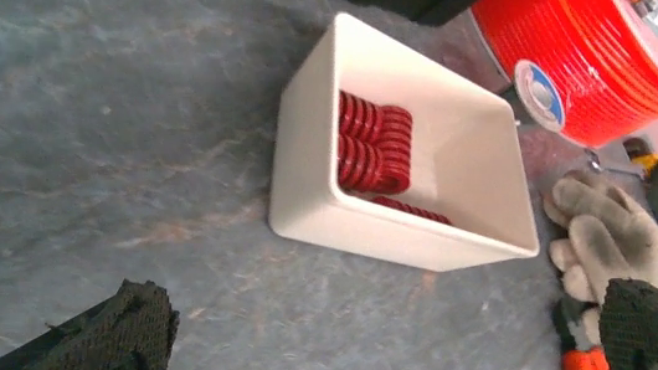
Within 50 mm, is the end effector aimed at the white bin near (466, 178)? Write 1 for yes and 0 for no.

0

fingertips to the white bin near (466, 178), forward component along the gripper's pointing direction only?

Roughly 223 mm.

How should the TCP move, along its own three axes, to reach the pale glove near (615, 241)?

Move 192 mm right, 174 mm down and 278 mm forward.

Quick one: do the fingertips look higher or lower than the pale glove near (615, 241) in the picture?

The fingertips are lower in the picture.

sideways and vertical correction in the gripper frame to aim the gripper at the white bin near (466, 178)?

In the gripper's frame, pointing the fingers straight at the white bin near (466, 178) calls for a shift of 49 mm right and 84 mm down.

